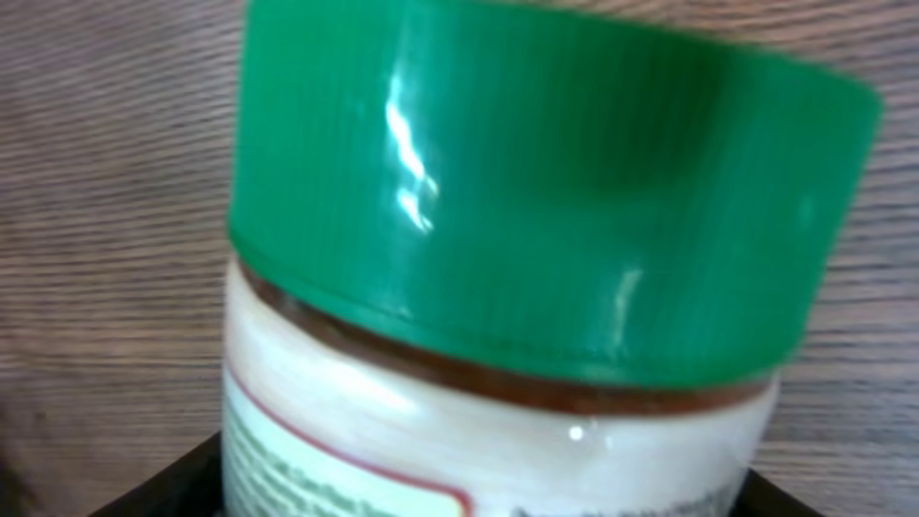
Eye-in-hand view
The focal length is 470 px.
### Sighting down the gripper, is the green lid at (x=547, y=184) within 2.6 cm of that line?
Nope.

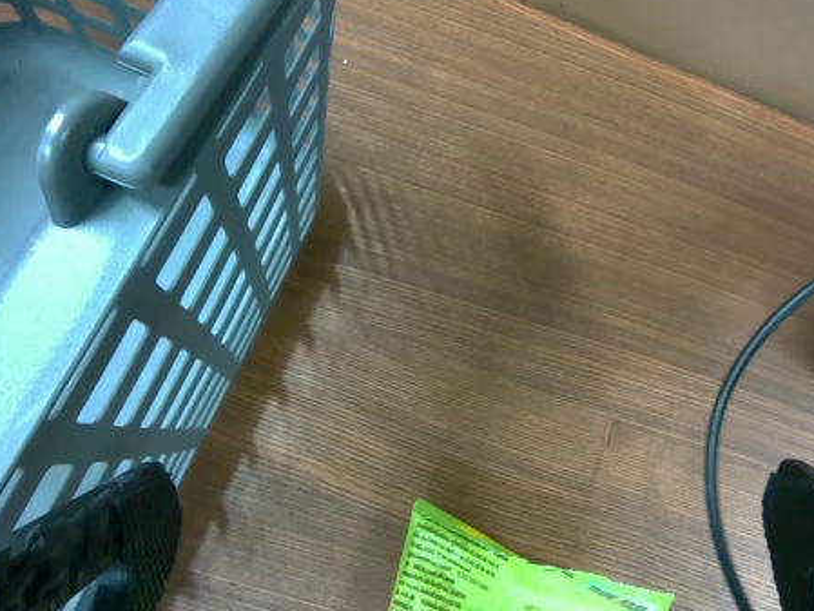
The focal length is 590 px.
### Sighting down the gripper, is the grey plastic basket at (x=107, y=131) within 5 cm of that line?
Nope.

